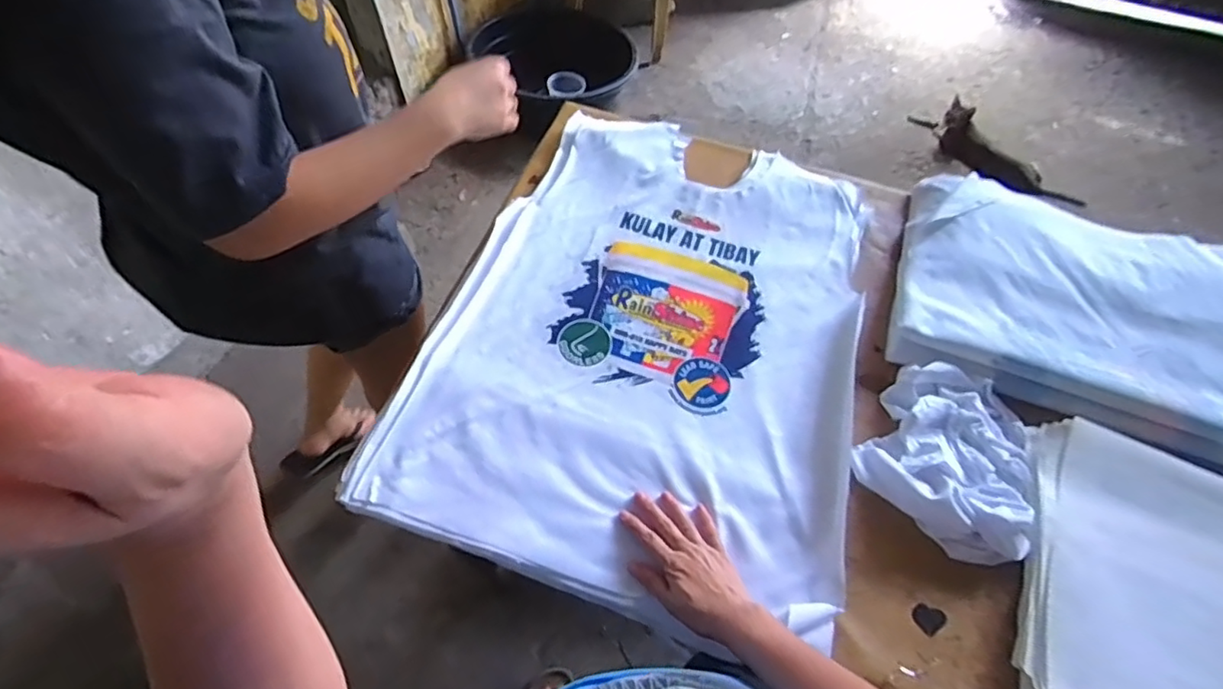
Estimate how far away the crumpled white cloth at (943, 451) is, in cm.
73.2
